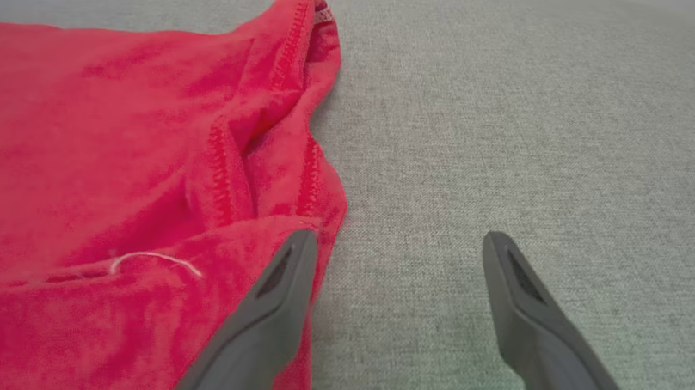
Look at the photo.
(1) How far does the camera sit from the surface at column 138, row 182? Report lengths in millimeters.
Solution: Approximately 150 millimeters.
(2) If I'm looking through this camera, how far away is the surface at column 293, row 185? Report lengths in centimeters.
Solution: That's 13.4 centimeters.
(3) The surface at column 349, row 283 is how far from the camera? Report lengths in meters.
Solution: It's 0.133 meters away.
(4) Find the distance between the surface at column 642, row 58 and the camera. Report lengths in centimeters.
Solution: About 22.9 centimeters.
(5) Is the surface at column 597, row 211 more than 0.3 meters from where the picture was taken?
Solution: no
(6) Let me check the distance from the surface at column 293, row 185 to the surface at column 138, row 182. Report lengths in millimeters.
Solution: I get 56 millimeters.
